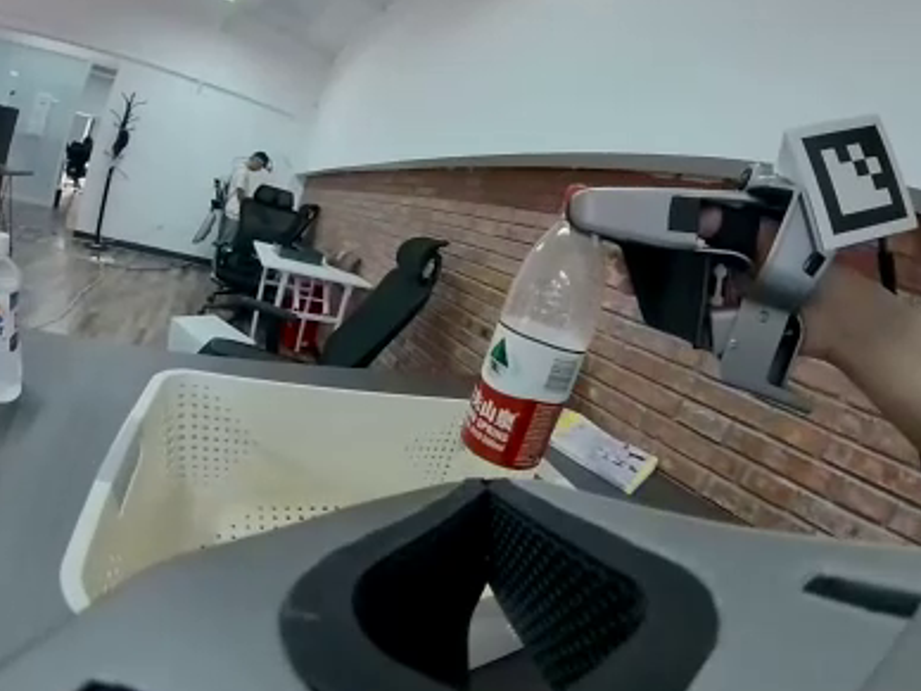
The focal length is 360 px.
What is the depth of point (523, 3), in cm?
119.9
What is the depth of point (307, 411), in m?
0.343
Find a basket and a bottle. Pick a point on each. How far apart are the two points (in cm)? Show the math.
Basket: pixel (226, 461), depth: about 30.7 cm
Bottle: pixel (528, 354), depth: about 22.6 cm
Gap in the image plane: about 31.7 cm
Depth gap = 30.7 - 22.6 = 8.1 cm
Total distance = sqrt(gap in the image plane^2 + depth gap^2) = sqrt(31.7^2 + 8.1^2) = 32.7 cm
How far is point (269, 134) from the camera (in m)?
3.878
